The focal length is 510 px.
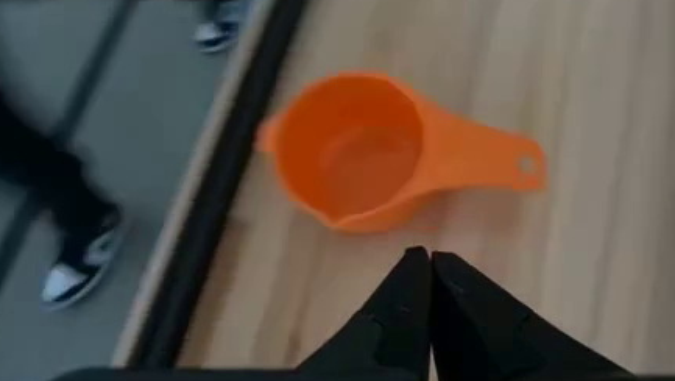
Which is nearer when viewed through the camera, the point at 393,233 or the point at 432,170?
the point at 432,170

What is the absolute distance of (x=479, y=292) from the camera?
0.08 meters

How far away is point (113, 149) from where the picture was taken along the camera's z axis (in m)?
1.47

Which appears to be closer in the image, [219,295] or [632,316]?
[632,316]

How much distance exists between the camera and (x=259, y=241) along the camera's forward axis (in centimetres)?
31.7

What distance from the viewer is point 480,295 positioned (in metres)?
0.08

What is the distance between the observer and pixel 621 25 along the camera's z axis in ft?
0.99

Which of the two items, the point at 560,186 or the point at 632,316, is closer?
the point at 632,316

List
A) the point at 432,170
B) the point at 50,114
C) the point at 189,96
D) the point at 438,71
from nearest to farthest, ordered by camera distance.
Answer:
the point at 432,170 < the point at 438,71 < the point at 189,96 < the point at 50,114

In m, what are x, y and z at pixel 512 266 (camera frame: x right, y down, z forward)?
(0.098, 0.042, 0.273)

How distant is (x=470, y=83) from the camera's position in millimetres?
315

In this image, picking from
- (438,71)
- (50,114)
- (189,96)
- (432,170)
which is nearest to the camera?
(432,170)

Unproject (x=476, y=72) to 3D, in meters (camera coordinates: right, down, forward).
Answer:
(0.090, -0.076, 0.317)

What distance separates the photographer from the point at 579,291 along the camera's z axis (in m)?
0.26

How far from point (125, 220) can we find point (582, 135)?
130.6 cm

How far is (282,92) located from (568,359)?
0.31 metres

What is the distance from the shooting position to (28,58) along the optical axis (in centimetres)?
167.4

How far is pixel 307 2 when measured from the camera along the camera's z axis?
36.8cm

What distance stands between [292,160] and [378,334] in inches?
8.84

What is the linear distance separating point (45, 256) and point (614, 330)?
58.19 inches

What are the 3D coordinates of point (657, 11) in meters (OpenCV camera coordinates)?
(0.203, -0.114, 0.298)

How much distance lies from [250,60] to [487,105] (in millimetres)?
160

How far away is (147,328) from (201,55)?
1.32 m
